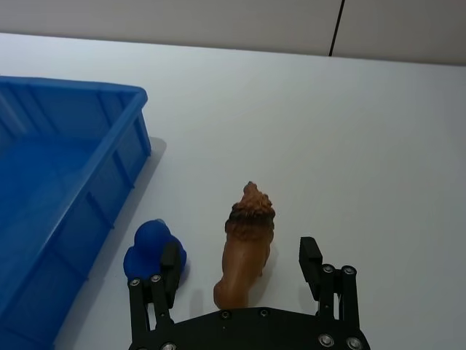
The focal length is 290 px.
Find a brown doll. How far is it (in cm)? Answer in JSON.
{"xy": [245, 245], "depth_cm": 18.3}
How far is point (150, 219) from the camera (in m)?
0.267
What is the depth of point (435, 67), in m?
0.431
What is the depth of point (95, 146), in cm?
32.2
